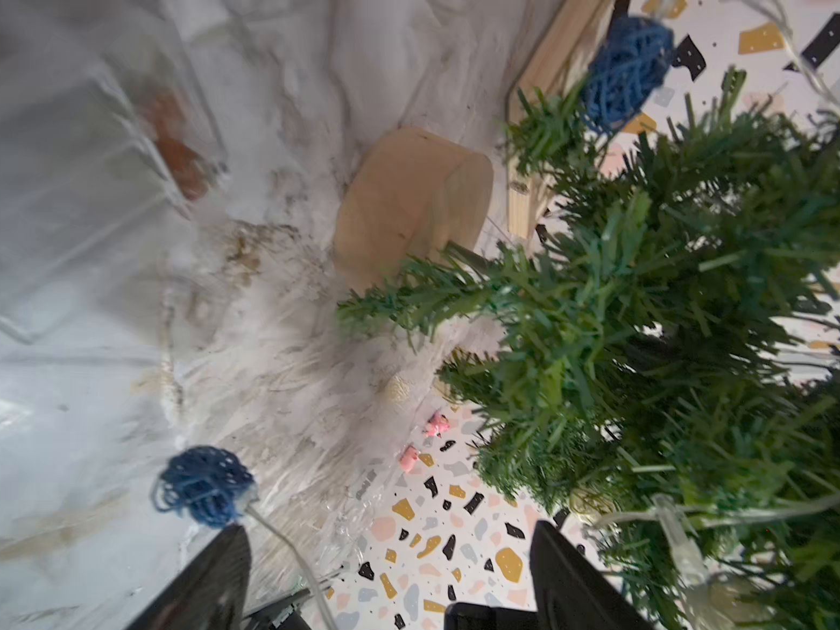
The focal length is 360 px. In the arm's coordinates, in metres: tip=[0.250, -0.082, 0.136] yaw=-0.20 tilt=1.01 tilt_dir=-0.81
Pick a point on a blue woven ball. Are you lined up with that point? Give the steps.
Blue woven ball: at (635, 55)
Going straight down, the gripper lands at: (131, 300)
Offset right in the picture ≈ 0.152 m
Offset up in the picture ≈ 0.056 m
Picture right, in the arm's axes = (cos(yaw), sin(yaw)) = (cos(-0.20), sin(-0.20)) = (0.980, -0.199)
Picture up, in the arm's axes = (-sin(yaw), cos(yaw)) = (0.199, 0.980)
Move = offset right × picture right + offset up × picture up = 0.152 × (0.980, -0.199) + 0.056 × (0.199, 0.980) = (0.160, 0.025) m
New position = tip + move = (0.250, -0.082) + (0.160, 0.025) = (0.410, -0.057) m
Distance to move = √(0.160² + 0.025²) = 0.162 m
Lined up (within 0.02 m)? 0.162 ≥ 0.02, so no
